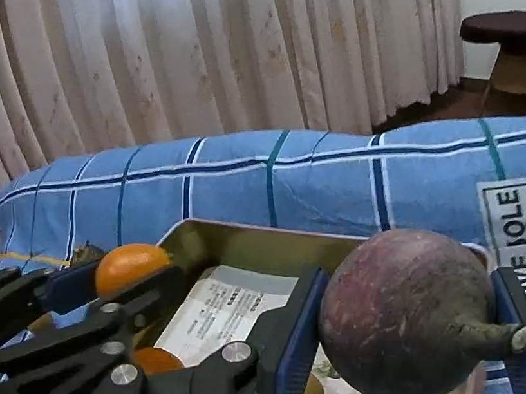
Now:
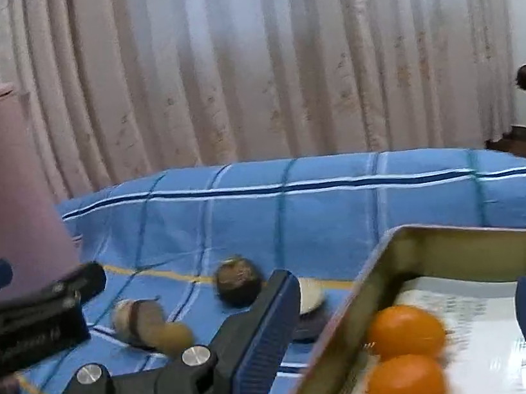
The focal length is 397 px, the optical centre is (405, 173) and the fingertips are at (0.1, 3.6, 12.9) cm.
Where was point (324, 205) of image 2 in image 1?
[151, 193]
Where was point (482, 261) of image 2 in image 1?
[267, 254]
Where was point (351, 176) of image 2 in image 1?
[173, 164]
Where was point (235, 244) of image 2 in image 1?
[91, 231]
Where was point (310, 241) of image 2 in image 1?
[140, 227]
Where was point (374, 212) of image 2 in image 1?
[185, 201]
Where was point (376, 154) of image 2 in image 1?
[199, 141]
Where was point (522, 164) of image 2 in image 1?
[325, 148]
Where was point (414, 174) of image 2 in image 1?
[219, 162]
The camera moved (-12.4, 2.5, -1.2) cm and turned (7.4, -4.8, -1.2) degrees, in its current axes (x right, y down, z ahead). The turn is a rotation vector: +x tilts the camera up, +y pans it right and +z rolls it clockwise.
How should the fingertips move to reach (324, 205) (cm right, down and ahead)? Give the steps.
In image 1: (151, 193)
Lens distortion: too large to triangulate
Depth by eye ≈ 30.1 cm
Right of the camera = (x - centre x) * depth / focal length = (324 - 405) * 30.1 / 397 = -6.1 cm
Down from the camera = (y - centre y) * depth / focal length = (205 - 173) * 30.1 / 397 = 2.4 cm
From the fingertips = (right, down, depth) - fingertips = (-6.1, 2.4, 30.1) - (0.1, 3.6, 12.9) = (-6.2, -1.2, 17.2) cm
Would closing now pinch that exact spot? no
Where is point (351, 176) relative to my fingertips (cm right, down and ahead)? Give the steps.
In image 1: (173, 164)
Lens distortion: too large to triangulate
Depth by eye ≈ 31.1 cm
Right of the camera = (x - centre x) * depth / focal length = (351 - 405) * 31.1 / 397 = -4.2 cm
Down from the camera = (y - centre y) * depth / focal length = (176 - 173) * 31.1 / 397 = 0.2 cm
From the fingertips = (right, down, depth) - fingertips = (-4.2, 0.2, 31.1) - (0.1, 3.6, 12.9) = (-4.3, -3.4, 18.2) cm
Would closing now pinch that exact spot? no
